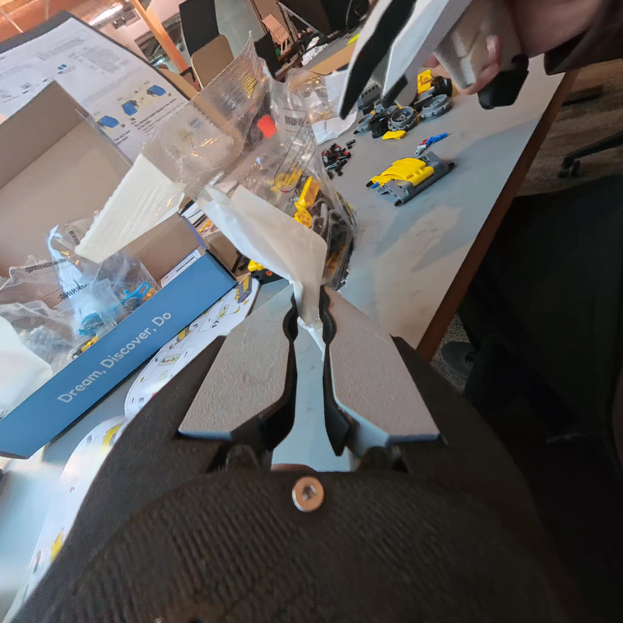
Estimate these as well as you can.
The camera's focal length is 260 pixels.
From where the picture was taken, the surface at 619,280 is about 21.2cm away.
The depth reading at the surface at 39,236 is 44.9cm.
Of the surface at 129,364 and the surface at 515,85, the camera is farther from the surface at 129,364.
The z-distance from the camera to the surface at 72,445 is 29.0cm.
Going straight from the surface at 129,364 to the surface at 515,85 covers 46.8cm.
